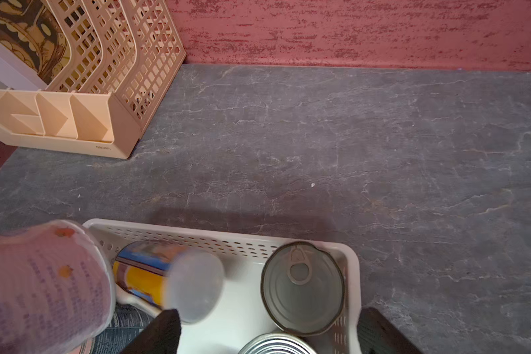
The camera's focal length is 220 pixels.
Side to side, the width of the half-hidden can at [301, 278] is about 74 millimetres.
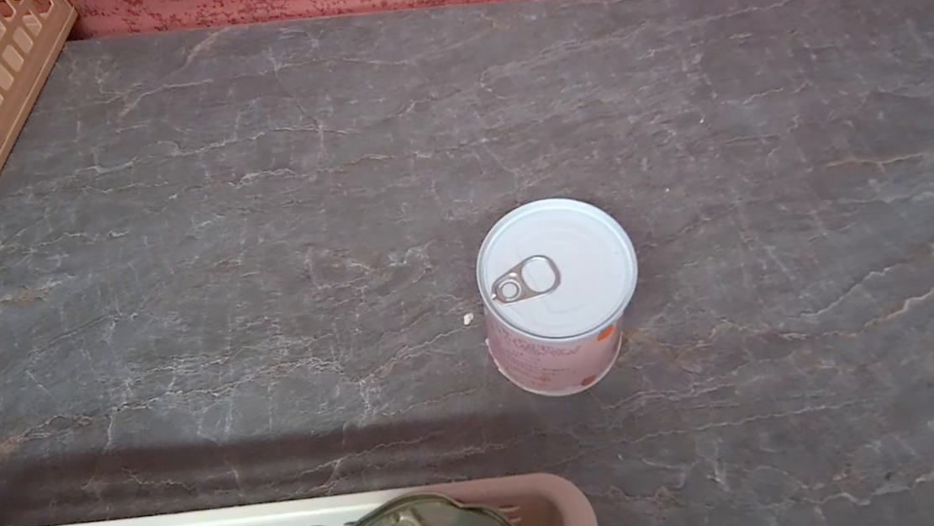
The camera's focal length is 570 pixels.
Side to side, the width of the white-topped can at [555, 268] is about 70 millimetres.
